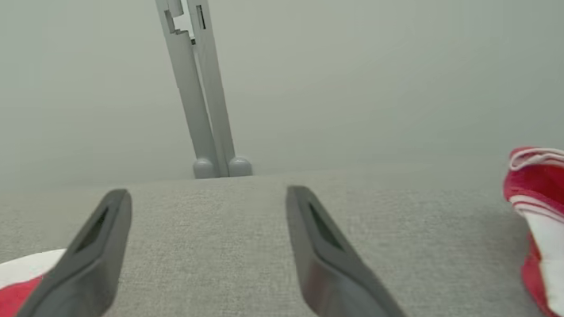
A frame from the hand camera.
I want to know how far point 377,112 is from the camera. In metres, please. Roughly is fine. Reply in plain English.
The distance between the lens and point 377,112 is 0.64 metres.
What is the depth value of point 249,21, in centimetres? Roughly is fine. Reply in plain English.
The distance from the camera to point 249,21 is 58 centimetres.
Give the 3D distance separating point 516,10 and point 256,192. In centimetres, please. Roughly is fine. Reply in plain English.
The actual distance between point 516,10 and point 256,192 is close to 44 centimetres.
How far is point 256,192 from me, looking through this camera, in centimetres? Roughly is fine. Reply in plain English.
Point 256,192 is at a depth of 36 centimetres.
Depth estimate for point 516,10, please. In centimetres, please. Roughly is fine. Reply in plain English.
Point 516,10 lies at roughly 57 centimetres from the camera.
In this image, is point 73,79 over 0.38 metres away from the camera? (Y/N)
Y
